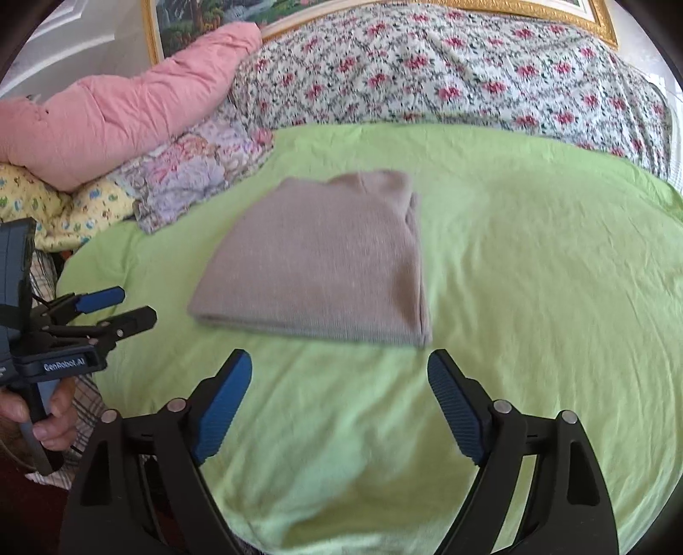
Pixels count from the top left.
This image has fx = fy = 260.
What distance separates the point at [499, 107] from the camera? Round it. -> ~39 centimeters
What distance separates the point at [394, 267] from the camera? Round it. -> ~22 centimeters
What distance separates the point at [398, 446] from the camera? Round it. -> ~15 centimeters
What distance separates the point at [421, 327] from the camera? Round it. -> ~19 centimeters
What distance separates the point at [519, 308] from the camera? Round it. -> ~19 centimeters
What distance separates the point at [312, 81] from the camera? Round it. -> ~54 centimeters
